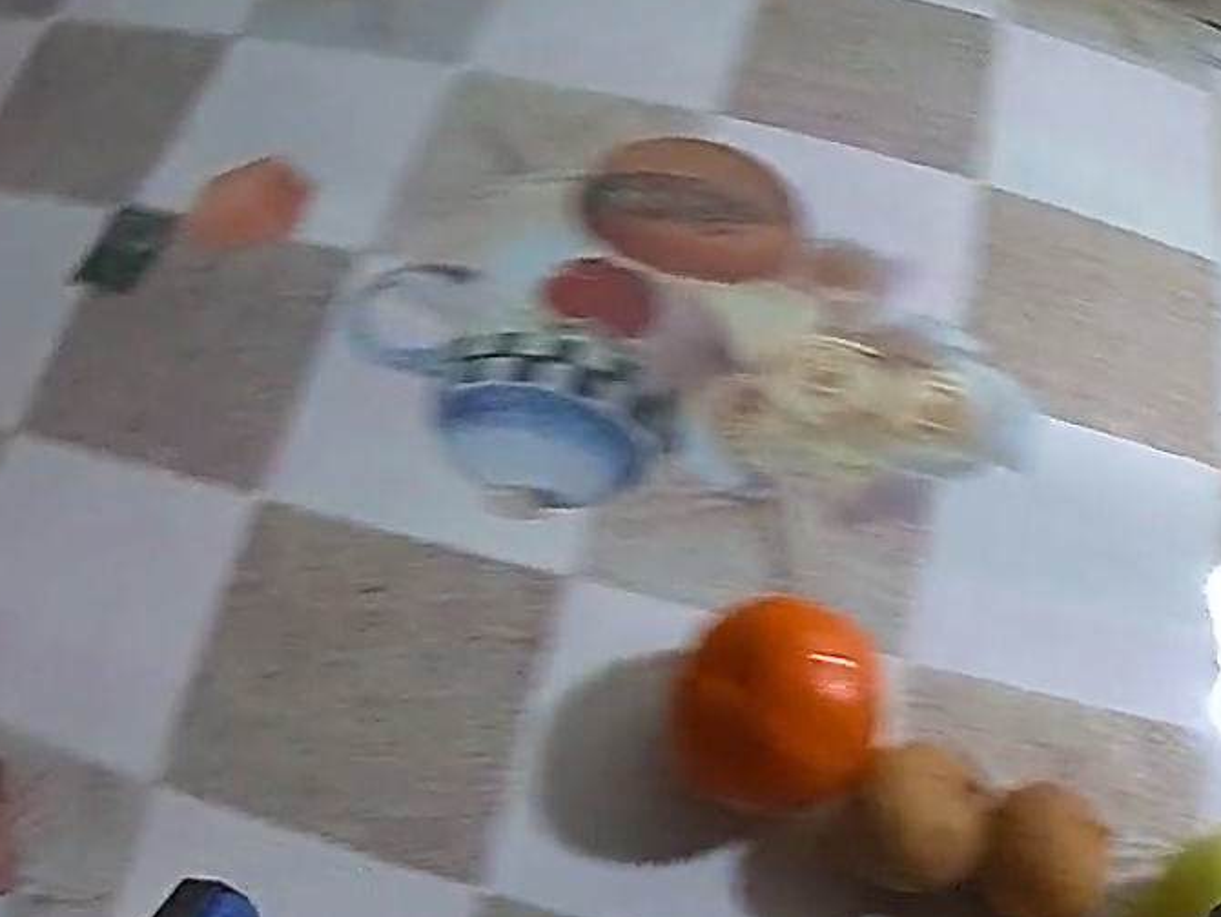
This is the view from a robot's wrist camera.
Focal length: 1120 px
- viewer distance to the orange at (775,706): 176 millimetres.
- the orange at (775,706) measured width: 33 millimetres.
